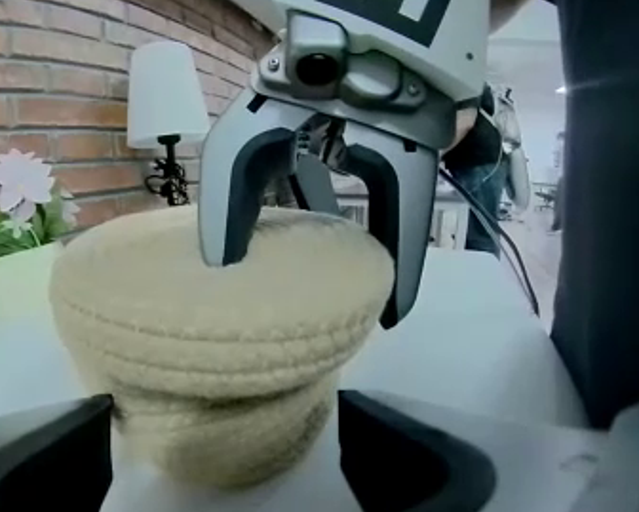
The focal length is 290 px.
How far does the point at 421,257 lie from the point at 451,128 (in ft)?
0.22

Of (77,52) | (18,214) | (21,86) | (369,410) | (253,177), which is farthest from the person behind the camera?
(77,52)

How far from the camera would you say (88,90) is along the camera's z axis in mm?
347

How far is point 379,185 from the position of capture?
0.16 metres

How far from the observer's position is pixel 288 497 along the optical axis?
11.1cm

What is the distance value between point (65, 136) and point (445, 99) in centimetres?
51.1

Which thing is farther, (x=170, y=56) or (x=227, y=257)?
(x=170, y=56)

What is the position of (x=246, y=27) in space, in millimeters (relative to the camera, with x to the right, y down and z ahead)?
(-197, -787, 814)

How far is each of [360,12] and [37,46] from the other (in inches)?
20.22

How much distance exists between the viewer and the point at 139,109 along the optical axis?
14.81 inches

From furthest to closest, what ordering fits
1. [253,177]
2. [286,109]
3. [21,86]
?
[21,86] → [253,177] → [286,109]

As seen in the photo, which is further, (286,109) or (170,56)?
(170,56)

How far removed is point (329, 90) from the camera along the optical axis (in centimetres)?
12.6

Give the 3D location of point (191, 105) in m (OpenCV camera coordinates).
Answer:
(-0.205, -0.263, 0.422)

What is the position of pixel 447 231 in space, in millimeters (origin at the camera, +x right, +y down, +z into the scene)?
(809, -151, 1852)

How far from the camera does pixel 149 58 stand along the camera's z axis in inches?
14.35

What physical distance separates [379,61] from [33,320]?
38.4cm

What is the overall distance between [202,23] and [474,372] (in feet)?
3.02

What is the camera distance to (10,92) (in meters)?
0.22

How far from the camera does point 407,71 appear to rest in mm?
126

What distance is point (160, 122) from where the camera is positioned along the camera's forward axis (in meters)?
0.39

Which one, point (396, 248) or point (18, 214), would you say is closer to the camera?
point (396, 248)

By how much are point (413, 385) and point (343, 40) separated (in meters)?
0.20
